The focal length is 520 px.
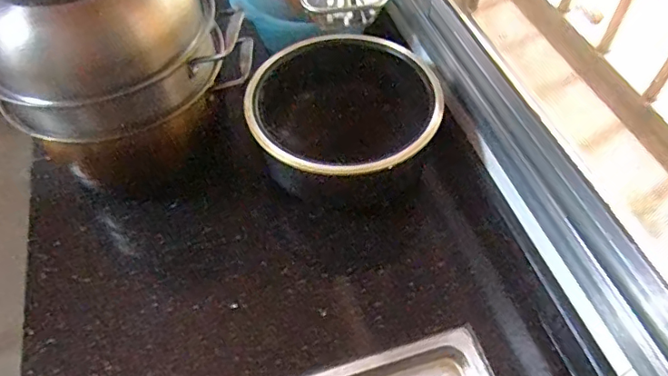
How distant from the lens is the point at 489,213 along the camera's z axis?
0.64 meters

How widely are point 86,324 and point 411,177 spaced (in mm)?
430

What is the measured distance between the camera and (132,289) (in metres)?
0.64

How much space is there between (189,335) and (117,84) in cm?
28.6

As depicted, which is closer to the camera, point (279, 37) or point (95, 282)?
point (95, 282)

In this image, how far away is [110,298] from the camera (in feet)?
2.08

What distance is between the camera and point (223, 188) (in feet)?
2.28

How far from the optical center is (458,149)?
2.187 ft

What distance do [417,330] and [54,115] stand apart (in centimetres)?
45.6

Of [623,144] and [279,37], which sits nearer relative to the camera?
[623,144]

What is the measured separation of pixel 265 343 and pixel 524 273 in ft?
1.00

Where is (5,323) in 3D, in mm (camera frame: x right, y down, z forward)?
(-902, 373, 1441)

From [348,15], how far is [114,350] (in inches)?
20.27

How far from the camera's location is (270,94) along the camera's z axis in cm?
71.8

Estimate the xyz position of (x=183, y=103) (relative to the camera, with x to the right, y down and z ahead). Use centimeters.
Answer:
(-17.5, -9.8, 61.1)

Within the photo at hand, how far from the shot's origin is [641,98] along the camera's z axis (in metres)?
0.66

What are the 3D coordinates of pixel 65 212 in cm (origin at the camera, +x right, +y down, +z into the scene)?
(-35.3, 3.3, 69.1)

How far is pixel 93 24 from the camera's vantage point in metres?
0.51

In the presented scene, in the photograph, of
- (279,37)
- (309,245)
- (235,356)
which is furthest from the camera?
(279,37)

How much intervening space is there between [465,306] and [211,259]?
31.2 centimetres

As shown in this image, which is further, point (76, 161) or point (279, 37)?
point (279, 37)

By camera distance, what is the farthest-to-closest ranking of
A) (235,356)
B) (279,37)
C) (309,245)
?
(279,37)
(309,245)
(235,356)

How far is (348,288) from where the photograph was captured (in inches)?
24.56
